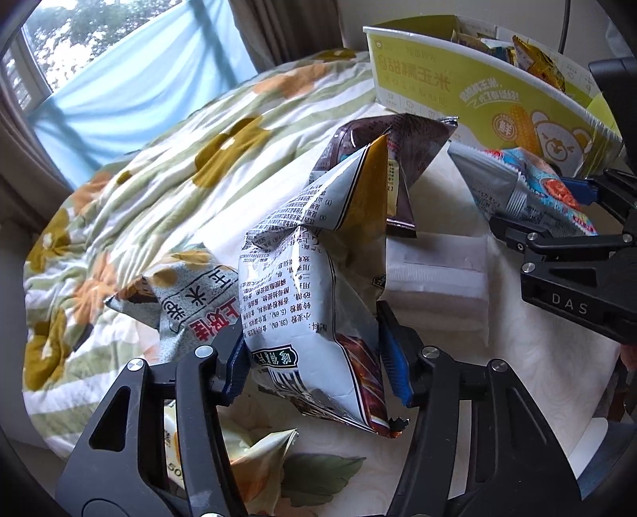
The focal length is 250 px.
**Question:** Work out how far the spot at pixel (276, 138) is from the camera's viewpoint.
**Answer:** Roughly 61.5 centimeters.

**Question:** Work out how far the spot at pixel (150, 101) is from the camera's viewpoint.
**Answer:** Roughly 90.0 centimeters.

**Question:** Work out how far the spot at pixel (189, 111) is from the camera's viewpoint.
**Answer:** Roughly 108.8 centimeters.

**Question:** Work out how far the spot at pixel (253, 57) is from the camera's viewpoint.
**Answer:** Roughly 101.9 centimeters.

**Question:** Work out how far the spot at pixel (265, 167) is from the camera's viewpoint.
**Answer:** Roughly 55.9 centimeters.

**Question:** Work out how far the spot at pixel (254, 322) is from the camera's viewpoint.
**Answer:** Roughly 8.4 centimeters.

